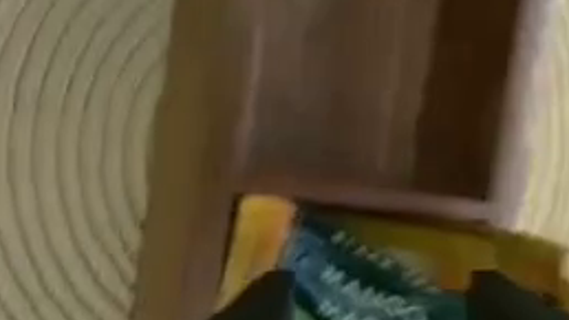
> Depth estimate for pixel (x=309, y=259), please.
0.149 m
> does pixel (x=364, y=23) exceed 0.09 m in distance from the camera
Yes
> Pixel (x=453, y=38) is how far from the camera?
0.194 m
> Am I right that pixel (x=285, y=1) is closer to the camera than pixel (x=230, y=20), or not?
No
